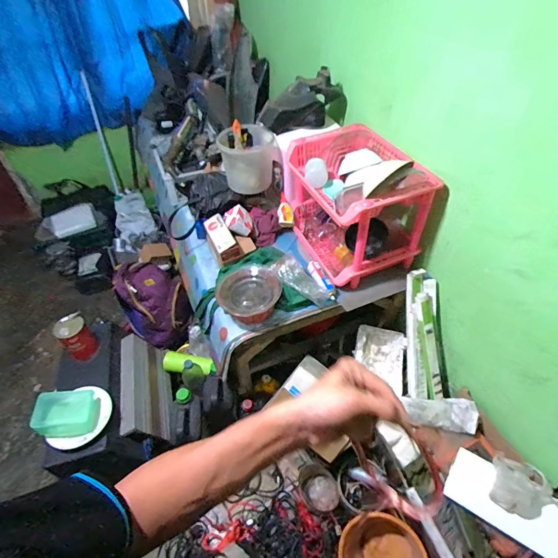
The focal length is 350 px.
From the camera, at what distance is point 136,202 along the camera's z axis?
2366 millimetres

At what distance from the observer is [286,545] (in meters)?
1.160

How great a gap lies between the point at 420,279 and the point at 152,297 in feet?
3.670

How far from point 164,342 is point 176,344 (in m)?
0.065

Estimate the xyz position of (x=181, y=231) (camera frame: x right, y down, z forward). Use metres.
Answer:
(-0.413, -0.203, 1.489)

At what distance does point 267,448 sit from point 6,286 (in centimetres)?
217.4

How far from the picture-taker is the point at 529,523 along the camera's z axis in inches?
37.71

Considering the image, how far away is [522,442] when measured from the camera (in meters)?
1.084

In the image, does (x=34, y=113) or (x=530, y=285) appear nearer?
(x=530, y=285)

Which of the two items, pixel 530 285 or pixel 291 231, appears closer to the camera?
pixel 530 285

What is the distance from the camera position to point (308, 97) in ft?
4.114

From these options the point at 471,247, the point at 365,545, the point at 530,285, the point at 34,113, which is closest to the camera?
the point at 530,285

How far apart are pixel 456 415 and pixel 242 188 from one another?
3.596ft

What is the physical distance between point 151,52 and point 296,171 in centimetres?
139.1

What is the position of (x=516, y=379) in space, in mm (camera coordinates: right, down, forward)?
(695, 294, 1027)

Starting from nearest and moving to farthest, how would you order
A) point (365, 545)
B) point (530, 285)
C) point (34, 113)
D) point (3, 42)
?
1. point (530, 285)
2. point (365, 545)
3. point (3, 42)
4. point (34, 113)

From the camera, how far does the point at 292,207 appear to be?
1.435m

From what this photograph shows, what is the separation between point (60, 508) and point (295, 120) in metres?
1.264

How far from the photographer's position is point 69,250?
2.181m

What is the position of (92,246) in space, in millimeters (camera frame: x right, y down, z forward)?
(-1205, -211, 2269)

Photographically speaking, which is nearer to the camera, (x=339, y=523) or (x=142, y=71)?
(x=339, y=523)

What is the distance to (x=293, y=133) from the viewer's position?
1297 millimetres

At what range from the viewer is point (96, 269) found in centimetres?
219.2
